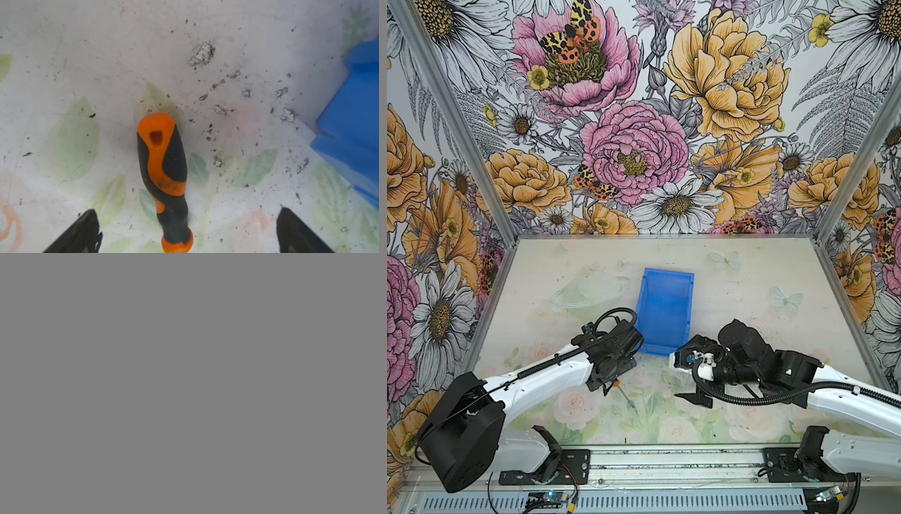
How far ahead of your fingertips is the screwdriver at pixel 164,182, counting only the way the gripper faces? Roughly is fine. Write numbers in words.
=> Two centimetres.
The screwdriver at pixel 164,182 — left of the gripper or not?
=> Yes.
